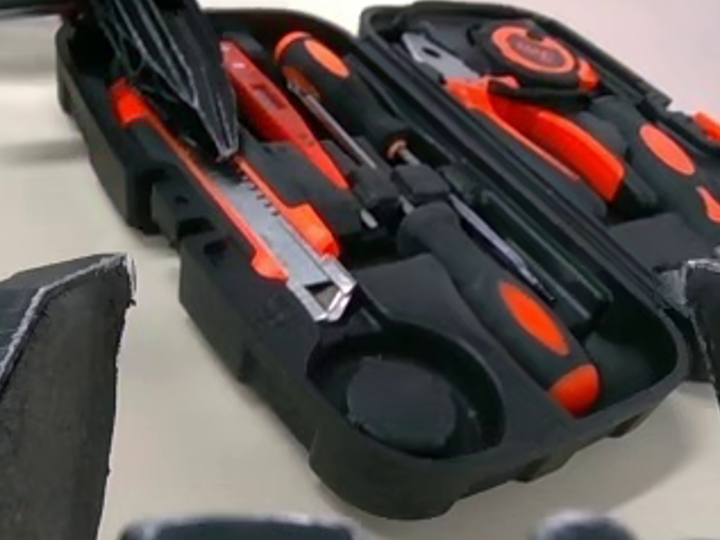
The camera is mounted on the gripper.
[request] How far does the camera sit from pixel column 153, row 191? Tell me briefly.
[reply] 29.8 centimeters from the camera.
[request] Estimate depth: pixel column 96, row 336. Tell me briefly.
[reply] I'd say 8.9 centimeters.
[request] what is distance between pixel column 264, row 32 and pixel column 96, row 336
Tell me briefly.
[reply] About 34.1 centimeters.
[request] How far off is pixel column 153, row 191 from pixel column 503, row 205? Tell me briefly.
[reply] Estimated: 13.2 centimeters.
[request] Are the camera and pixel column 57, row 364 separated by more than 13 centimeters? Return a boolean.
[reply] False
[request] Compared with pixel column 264, row 32, is pixel column 457, row 7 closer to the camera? Return a boolean.
[reply] False
[request] What's the distance from my viewpoint to pixel column 503, row 205? Tell me briefly.
[reply] The camera is 34.4 centimeters from pixel column 503, row 205.
